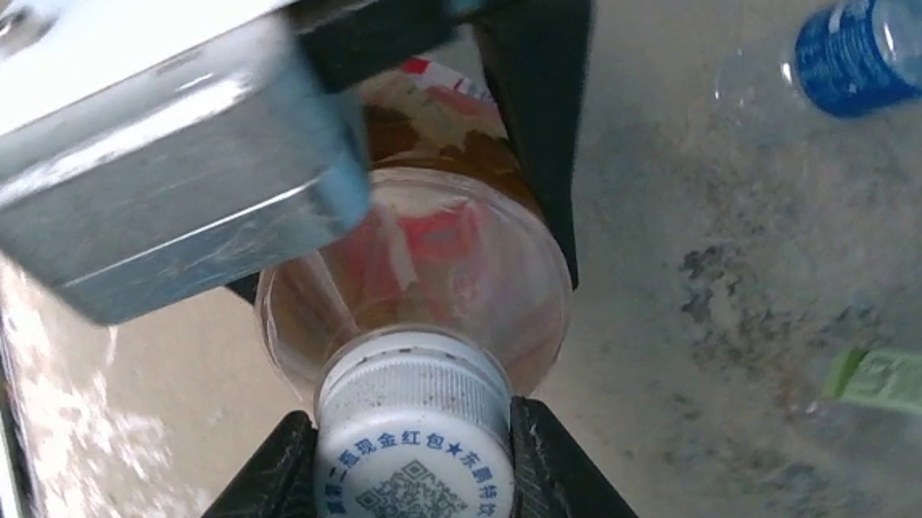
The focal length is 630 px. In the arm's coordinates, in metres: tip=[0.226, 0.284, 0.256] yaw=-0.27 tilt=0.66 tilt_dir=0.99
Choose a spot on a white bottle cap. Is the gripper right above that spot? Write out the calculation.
White bottle cap: at (415, 478)
Where the gripper would land: (417, 438)
Error right in the image ~ -0.002 m
Error up in the image ~ -0.004 m
Image right, in the arm's axes = (cos(yaw), sin(yaw)) = (cos(-0.27), sin(-0.27)) = (0.964, -0.267)
Image up, in the arm's axes = (-sin(yaw), cos(yaw)) = (0.267, 0.964)
Move = error right * image right + error up * image up = -0.002 * (0.964, -0.267) + (-0.004) * (0.267, 0.964) = (-0.003, -0.003) m
Goal = tip + move = (0.226, 0.284) + (-0.003, -0.003) = (0.223, 0.281) m
Distance to move = sqrt((-0.003)**2 + (-0.003)**2) = 0.004 m
Lined up (within 0.02 m)? 0.004 < 0.02, so yes
